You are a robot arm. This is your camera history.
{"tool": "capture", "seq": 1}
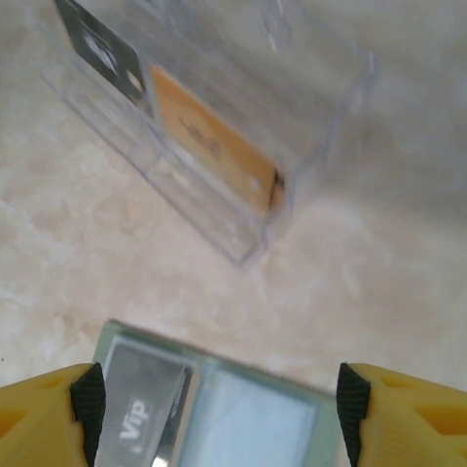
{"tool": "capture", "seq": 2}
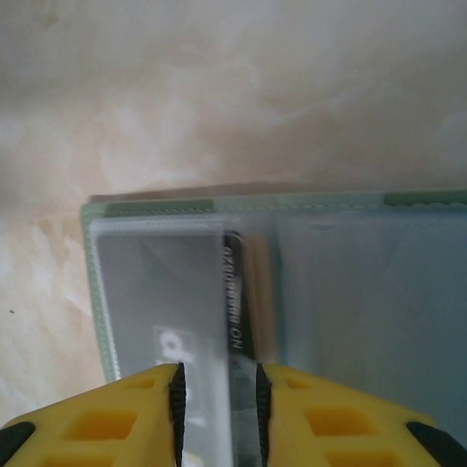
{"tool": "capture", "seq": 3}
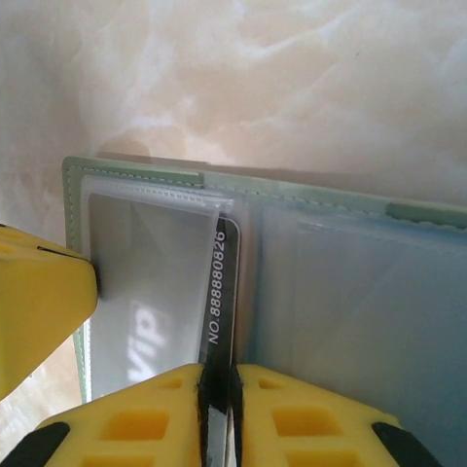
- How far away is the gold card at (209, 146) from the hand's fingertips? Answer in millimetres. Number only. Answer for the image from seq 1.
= 137
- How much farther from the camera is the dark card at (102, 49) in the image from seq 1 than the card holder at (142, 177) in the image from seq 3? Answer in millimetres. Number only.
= 112
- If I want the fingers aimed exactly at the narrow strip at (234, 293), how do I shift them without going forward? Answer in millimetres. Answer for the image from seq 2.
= 4 right and 16 up
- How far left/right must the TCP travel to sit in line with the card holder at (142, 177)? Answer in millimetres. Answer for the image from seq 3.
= 22 left
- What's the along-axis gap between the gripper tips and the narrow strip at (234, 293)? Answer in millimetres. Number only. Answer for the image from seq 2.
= 15
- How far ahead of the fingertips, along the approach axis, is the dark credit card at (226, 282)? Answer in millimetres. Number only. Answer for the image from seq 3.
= 7
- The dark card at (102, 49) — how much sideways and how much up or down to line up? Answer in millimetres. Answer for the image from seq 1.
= 67 left and 75 up
